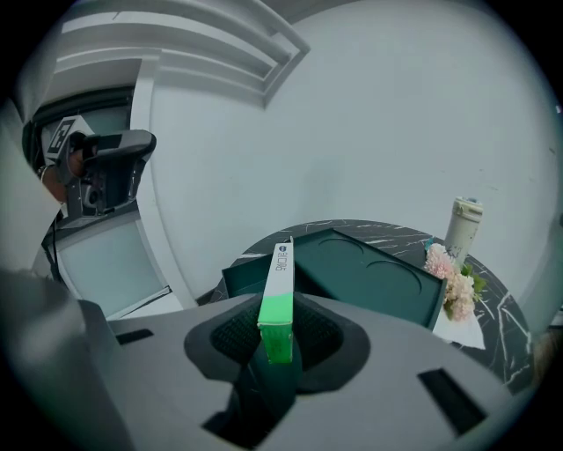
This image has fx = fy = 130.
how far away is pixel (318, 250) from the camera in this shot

22.9 cm

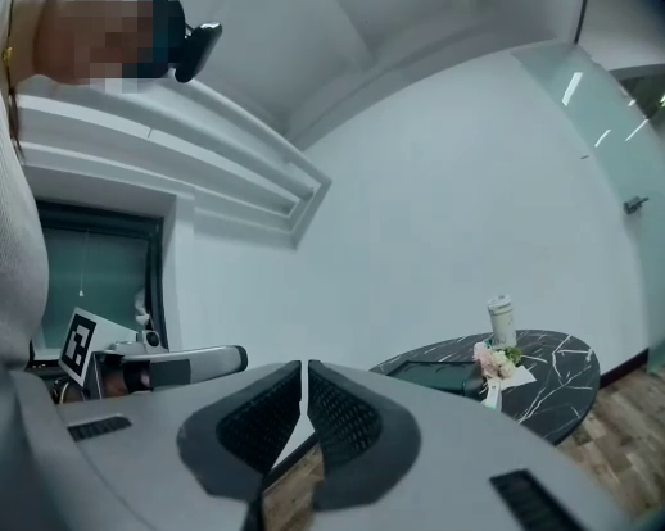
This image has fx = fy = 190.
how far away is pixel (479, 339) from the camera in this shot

74.3 cm

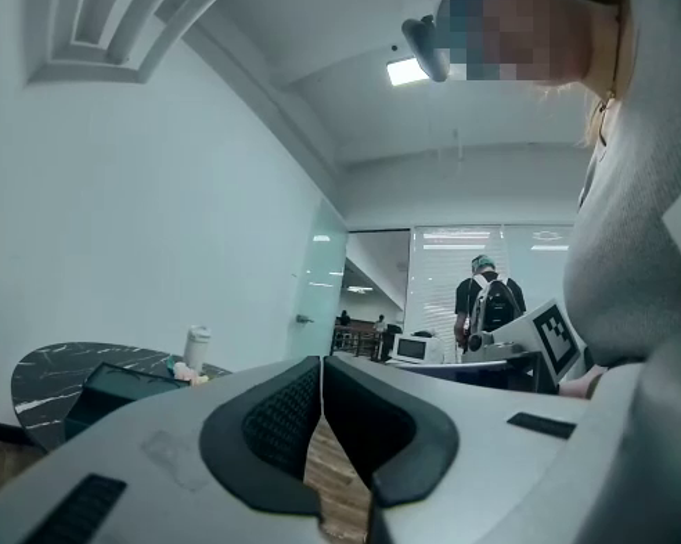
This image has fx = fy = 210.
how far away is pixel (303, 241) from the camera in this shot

207.7 cm

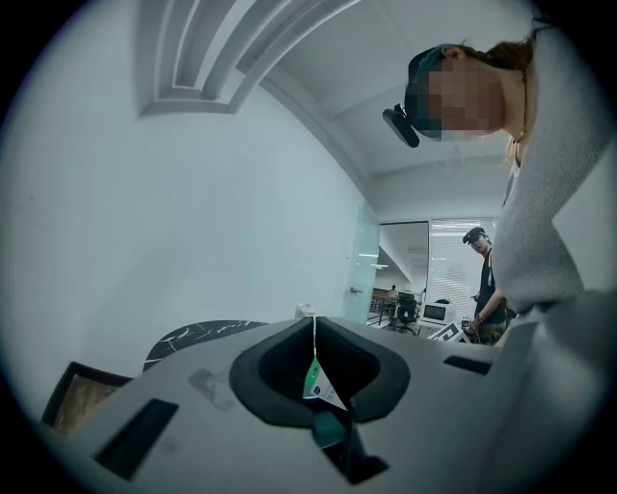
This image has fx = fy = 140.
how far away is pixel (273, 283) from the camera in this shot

106.3 cm

